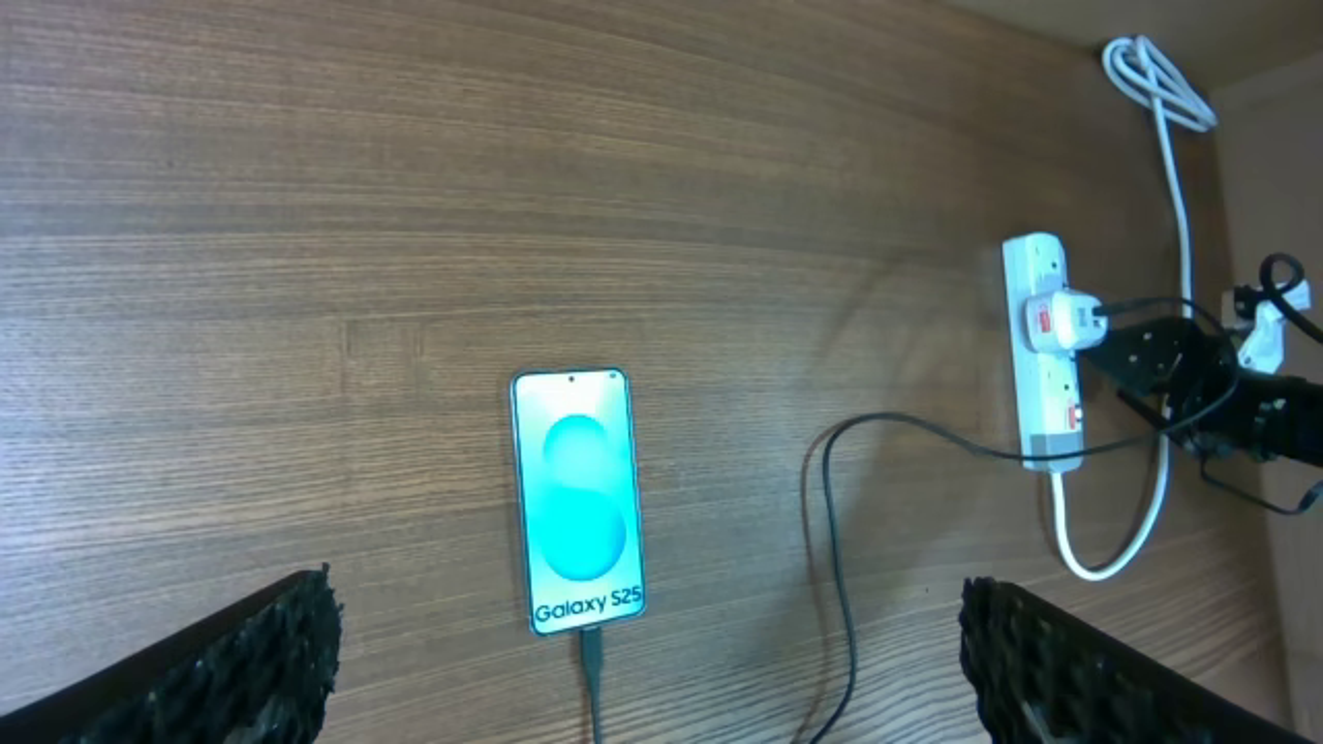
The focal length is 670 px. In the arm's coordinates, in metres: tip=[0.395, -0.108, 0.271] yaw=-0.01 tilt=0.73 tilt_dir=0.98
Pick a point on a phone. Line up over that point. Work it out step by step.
Phone: pixel (575, 476)
Where the gripper would land: (417, 505)
Gap right in the picture ≈ 0.084 m
Gap up in the picture ≈ 0.015 m
Picture right, in the arm's axes = (cos(yaw), sin(yaw)) = (cos(-0.01), sin(-0.01)) = (1.000, -0.010)
Picture up, in the arm's axes = (-sin(yaw), cos(yaw)) = (0.010, 1.000)
Move = gap right × picture right + gap up × picture up = 0.084 × (1.000, -0.010) + 0.015 × (0.010, 1.000) = (0.084, 0.014) m
New position = tip + move = (0.395, -0.108) + (0.084, 0.014) = (0.479, -0.094) m
Distance to move = √(0.084² + 0.014²) = 0.085 m
Lined up before moving (within 0.02 m)? 0.085 ≥ 0.02, so no
